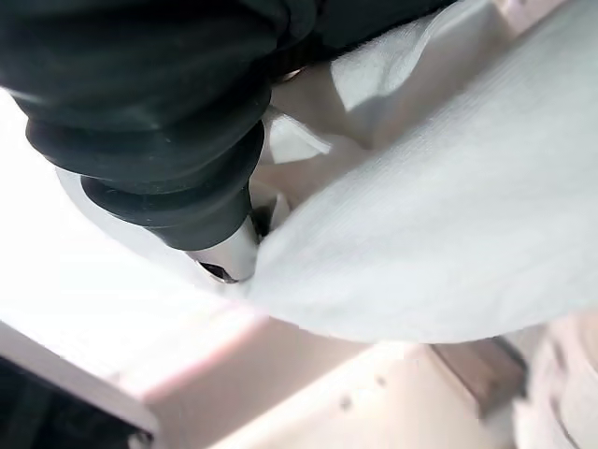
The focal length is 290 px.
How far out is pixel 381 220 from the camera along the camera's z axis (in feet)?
0.247

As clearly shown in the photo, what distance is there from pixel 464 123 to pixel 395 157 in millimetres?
18

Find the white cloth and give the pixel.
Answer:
(448, 235)

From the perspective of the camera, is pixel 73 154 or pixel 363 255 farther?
pixel 363 255

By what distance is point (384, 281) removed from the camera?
0.087 meters

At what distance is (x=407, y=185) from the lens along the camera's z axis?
0.234ft

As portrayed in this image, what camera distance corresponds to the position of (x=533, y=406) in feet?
2.777

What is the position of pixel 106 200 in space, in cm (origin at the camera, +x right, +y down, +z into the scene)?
(-4.0, -0.8, 6.5)

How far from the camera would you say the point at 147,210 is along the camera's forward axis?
6.4cm

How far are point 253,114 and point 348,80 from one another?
0.109 ft

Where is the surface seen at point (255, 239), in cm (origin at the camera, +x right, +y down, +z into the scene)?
(-1.0, 0.1, 9.1)

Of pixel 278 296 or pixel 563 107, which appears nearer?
pixel 563 107

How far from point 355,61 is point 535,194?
57mm

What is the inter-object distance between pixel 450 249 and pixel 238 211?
57mm

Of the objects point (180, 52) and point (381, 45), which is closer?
point (180, 52)

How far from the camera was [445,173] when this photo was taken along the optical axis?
0.234 ft

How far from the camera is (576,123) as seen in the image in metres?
0.066

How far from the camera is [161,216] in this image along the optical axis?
0.211 ft
